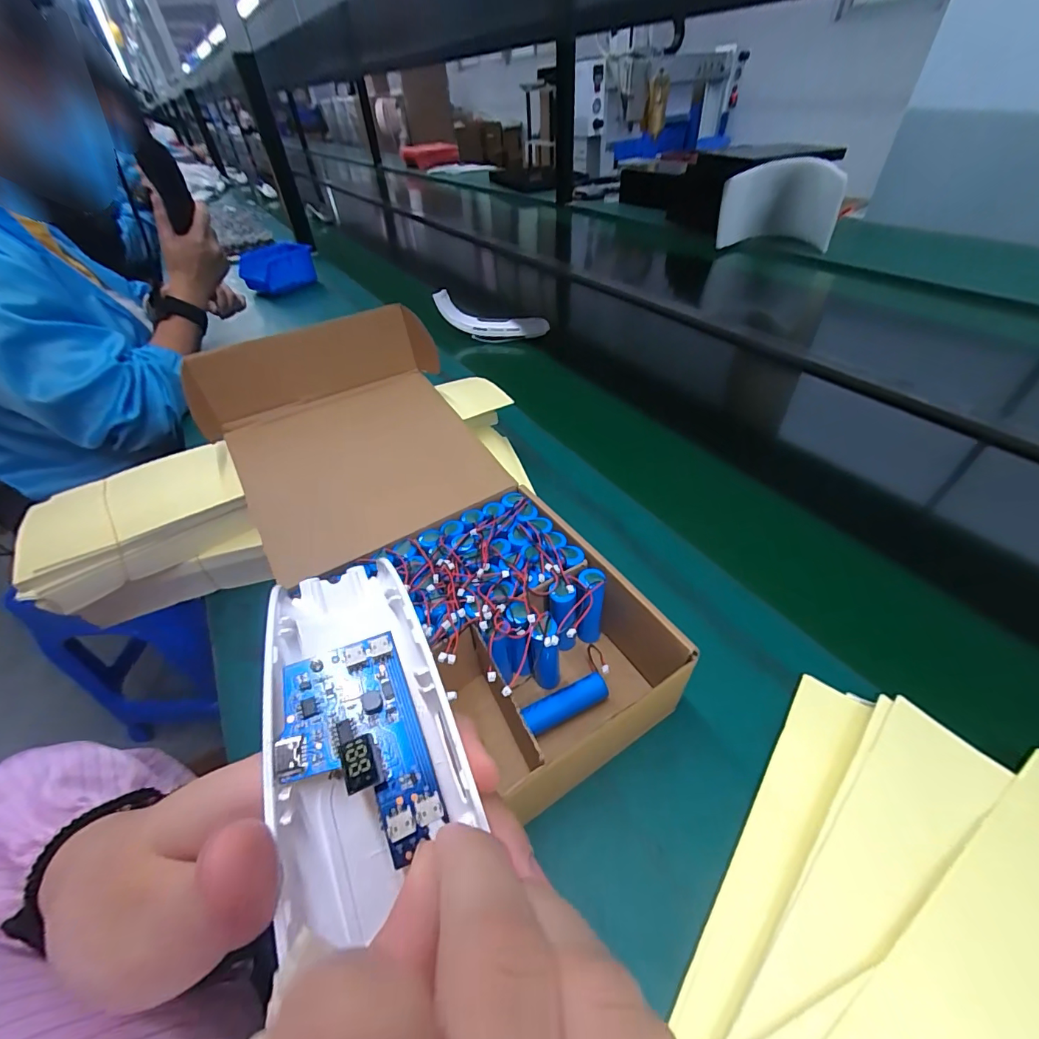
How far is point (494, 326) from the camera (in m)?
0.778
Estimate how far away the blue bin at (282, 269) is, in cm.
107.7
